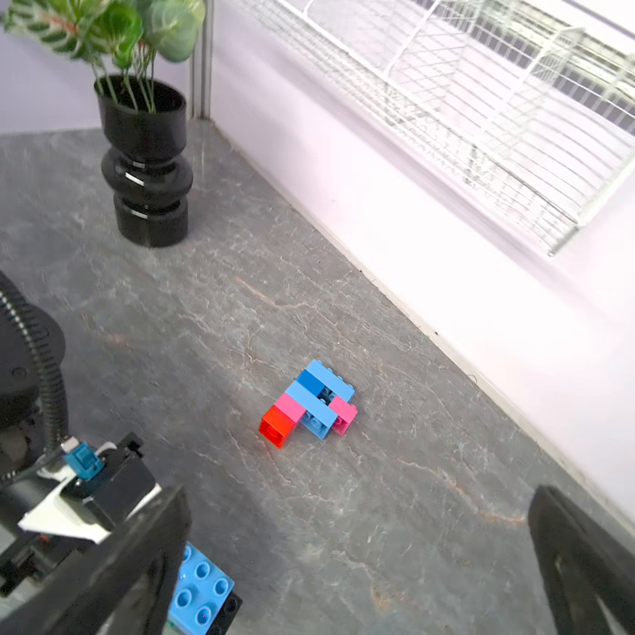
Prompt: How far forward must the end effector still travel before its fingertips draw level with the black brick at pixel <230, 610>? Reply in plain English.
Response: 6.2 centimetres along the approach axis.

Prompt: How far off is the oblong light blue brick at pixel <196, 594> from the hand's fingertips? Reply in plain English.
Response: Around 20.1 centimetres to the oblong light blue brick at pixel <196, 594>.

Prompt: For alignment with the black brick at pixel <230, 610>, what lateral step should the arm take? Reply in plain English.
Response: Approximately 8.3 centimetres left.

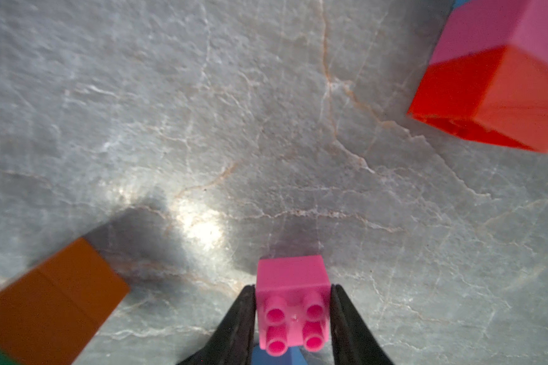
Prompt: How far off is the pink square studded plastic brick at pixel <293, 305> from the hand's fingertips? Reply in plain English.
Response: Around 0.5 centimetres to the pink square studded plastic brick at pixel <293, 305>.

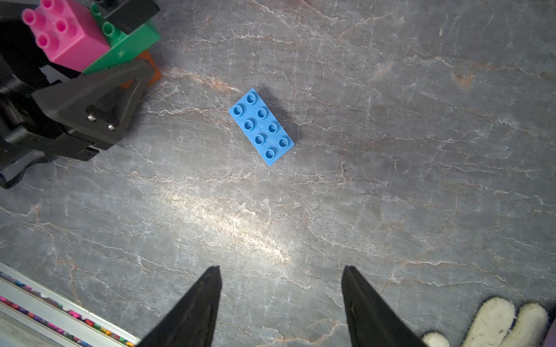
Prompt: How far off is the blue oblong brick at pixel <261, 126> from the hand's fingertips? Reply in plain English.
Response: Around 12.6 centimetres to the blue oblong brick at pixel <261, 126>.

